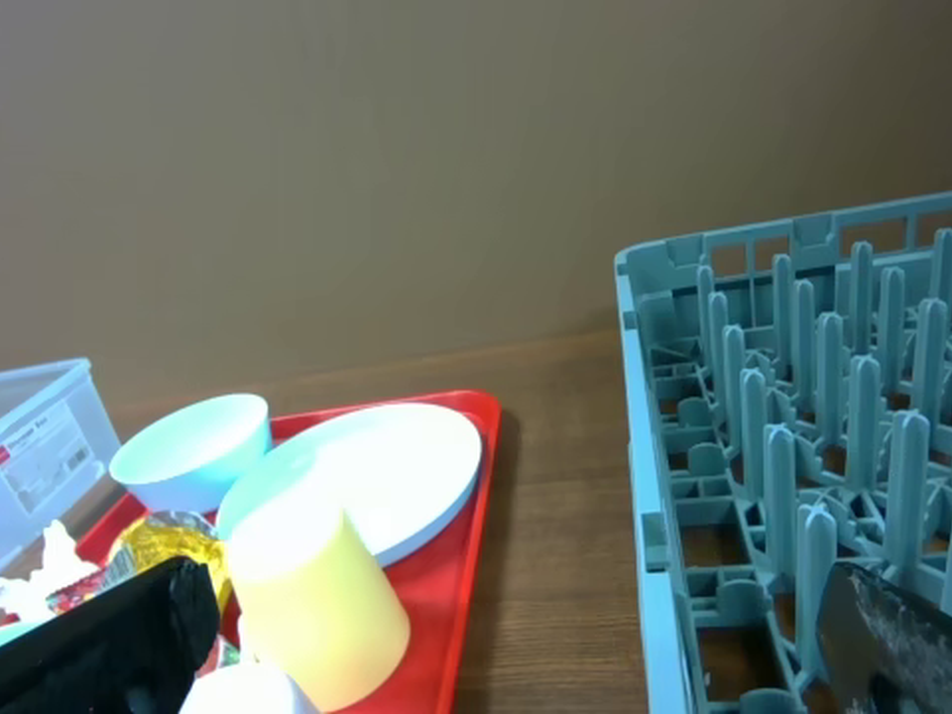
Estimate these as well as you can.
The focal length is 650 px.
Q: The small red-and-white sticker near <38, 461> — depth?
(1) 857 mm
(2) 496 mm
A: (2)
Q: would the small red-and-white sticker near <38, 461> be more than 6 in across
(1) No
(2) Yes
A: (1)
